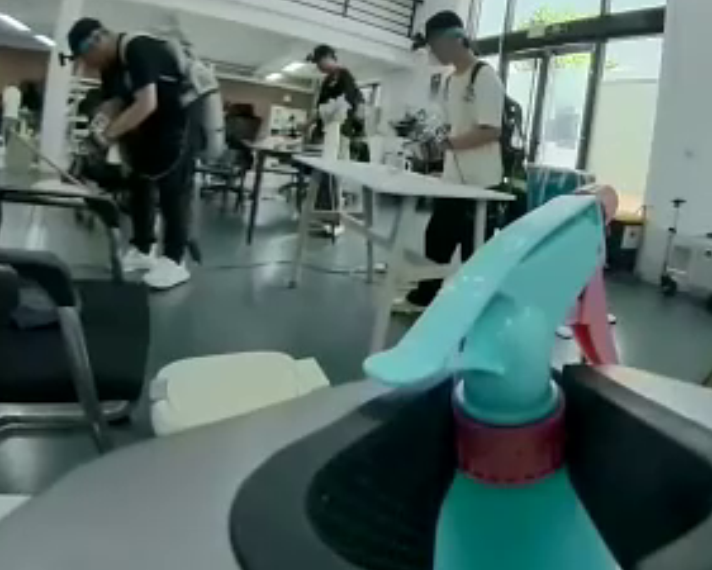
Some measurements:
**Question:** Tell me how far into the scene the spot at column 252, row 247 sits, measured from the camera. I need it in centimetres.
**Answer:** I'd say 293.9 cm.

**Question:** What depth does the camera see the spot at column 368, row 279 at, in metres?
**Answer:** Roughly 2.507 m from the viewpoint.

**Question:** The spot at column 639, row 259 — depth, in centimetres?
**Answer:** Around 278.5 cm.

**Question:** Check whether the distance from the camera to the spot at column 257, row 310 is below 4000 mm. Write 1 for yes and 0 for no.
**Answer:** 1

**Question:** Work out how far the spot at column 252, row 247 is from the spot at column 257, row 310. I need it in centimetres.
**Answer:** Roughly 103.3 cm in a straight line.

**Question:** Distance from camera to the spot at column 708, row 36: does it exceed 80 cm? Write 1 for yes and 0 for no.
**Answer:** 1

